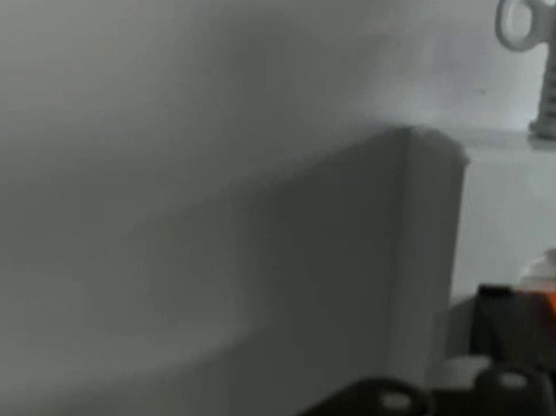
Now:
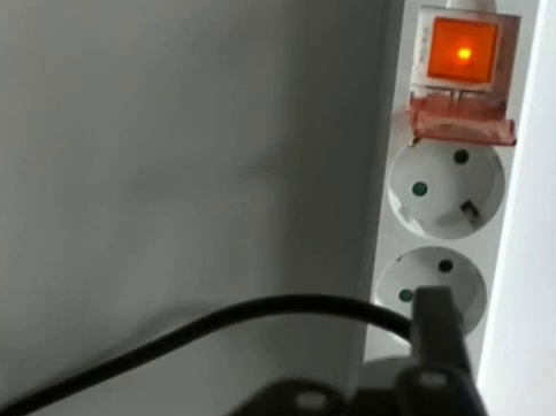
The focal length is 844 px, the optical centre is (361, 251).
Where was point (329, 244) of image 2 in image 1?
out of view
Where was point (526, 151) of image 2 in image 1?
out of view
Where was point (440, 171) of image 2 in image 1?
out of view
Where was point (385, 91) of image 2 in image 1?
hidden
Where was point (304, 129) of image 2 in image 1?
out of view
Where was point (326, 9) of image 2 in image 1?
[309, 251]
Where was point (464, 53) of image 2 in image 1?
hidden
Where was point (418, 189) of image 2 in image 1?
out of view
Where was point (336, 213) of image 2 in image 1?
out of view
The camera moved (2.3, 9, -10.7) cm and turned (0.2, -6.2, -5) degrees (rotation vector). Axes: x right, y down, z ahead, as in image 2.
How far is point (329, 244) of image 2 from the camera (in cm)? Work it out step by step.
In image 1: out of view, so can't triangulate
Depth by eye ≈ 33.8 cm
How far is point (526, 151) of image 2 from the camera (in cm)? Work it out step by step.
In image 1: out of view, so can't triangulate
Depth by eye ≈ 32.7 cm
